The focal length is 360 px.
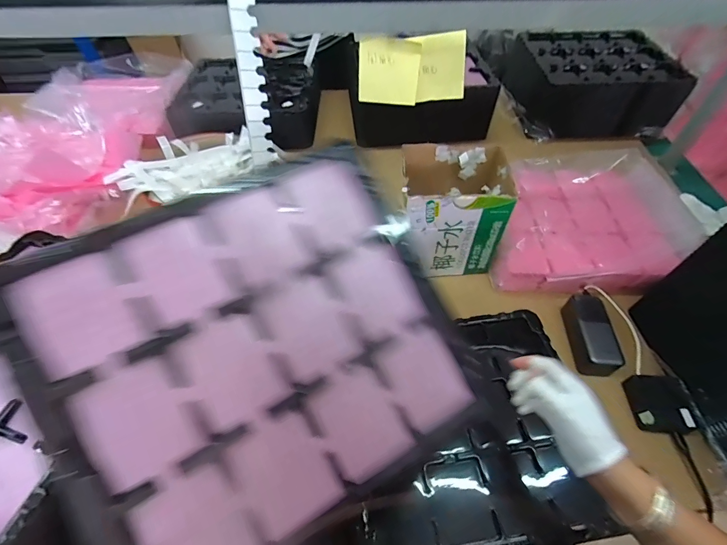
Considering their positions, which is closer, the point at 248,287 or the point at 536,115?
the point at 248,287

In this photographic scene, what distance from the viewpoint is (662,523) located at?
13.78 inches

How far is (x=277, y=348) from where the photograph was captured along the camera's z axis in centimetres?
34.5

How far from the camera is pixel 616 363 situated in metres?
0.561

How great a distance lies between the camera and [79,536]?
279 millimetres

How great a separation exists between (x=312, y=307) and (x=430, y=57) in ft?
1.120

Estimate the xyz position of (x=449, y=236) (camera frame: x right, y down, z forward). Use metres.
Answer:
(0.155, -0.065, 0.641)

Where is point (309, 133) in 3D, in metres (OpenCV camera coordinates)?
(-0.151, -0.393, 1.002)

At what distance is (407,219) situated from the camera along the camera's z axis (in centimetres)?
59.1

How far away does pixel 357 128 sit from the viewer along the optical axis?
3.456 feet

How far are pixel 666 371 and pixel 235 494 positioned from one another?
0.677 meters

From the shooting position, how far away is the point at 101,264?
0.317m

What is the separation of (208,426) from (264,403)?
51mm

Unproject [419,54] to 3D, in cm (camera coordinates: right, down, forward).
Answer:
(6.9, -26.7, 43.4)

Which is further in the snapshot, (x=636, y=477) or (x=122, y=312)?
(x=636, y=477)

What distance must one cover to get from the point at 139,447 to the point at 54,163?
74.7cm

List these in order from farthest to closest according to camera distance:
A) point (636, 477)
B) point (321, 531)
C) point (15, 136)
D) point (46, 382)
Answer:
point (15, 136) → point (321, 531) → point (636, 477) → point (46, 382)

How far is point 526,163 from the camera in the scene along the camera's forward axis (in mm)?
866

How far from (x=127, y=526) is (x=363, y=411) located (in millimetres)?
214

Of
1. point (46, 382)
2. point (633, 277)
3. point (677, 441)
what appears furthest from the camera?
point (633, 277)

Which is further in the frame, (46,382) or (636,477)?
(636,477)

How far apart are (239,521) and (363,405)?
14.4cm

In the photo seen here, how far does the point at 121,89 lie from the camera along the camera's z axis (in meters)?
1.007
